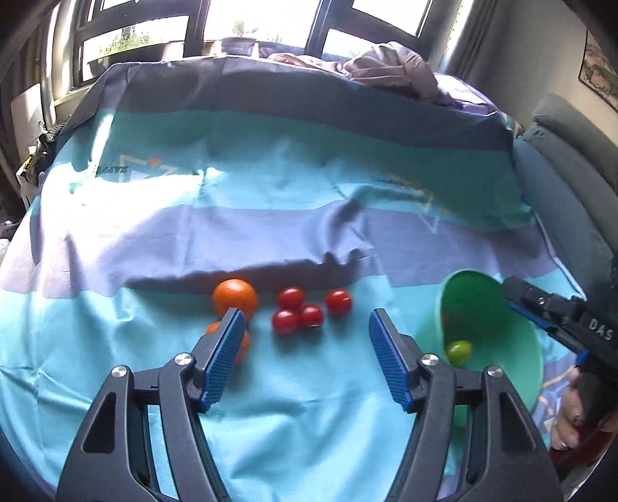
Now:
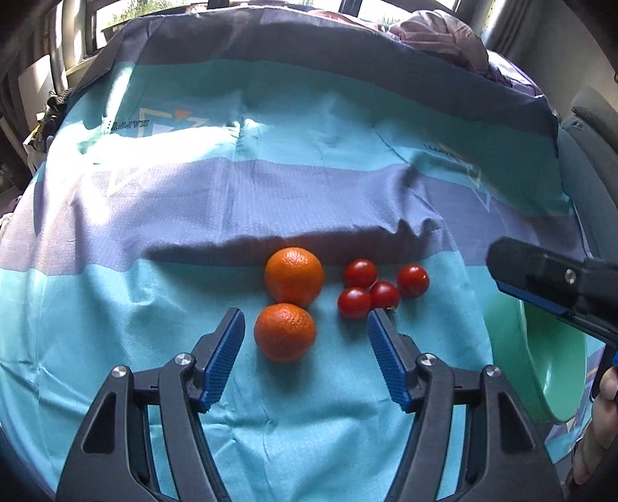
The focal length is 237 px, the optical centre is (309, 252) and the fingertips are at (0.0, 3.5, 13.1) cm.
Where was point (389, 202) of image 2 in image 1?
[320, 238]
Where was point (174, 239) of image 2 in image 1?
[147, 273]
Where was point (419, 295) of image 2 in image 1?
[344, 314]
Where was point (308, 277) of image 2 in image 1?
[245, 302]
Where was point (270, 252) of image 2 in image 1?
[216, 283]
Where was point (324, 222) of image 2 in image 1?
[261, 258]
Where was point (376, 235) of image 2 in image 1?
[303, 267]
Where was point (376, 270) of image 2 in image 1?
[304, 295]
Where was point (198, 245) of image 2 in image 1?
[165, 278]
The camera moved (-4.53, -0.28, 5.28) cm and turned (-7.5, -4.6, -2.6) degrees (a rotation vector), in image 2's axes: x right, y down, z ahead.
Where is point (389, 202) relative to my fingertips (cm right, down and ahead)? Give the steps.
In image 1: (320, 238)
Lens distortion: too large to triangulate
Depth by eye: about 23.5 cm
Right of the camera: about 8.3 cm
Down from the camera: about -5.3 cm
Offset = (right, down, depth) - fingertips = (8.3, -5.3, 23.5) - (0.0, 3.5, 13.1) = (8.3, -8.8, 10.4) cm
Would closing now pinch that exact spot? no
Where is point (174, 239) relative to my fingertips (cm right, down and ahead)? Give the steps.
In image 1: (147, 273)
Lens distortion: too large to triangulate
Depth by eye: about 16.5 cm
Right of the camera: about -10.7 cm
Down from the camera: about -1.0 cm
Offset = (right, down, depth) - fingertips = (-10.7, -1.0, 16.5) - (0.0, 3.5, 13.1) = (-10.7, -4.5, 3.4) cm
Would closing now pinch that exact spot? no
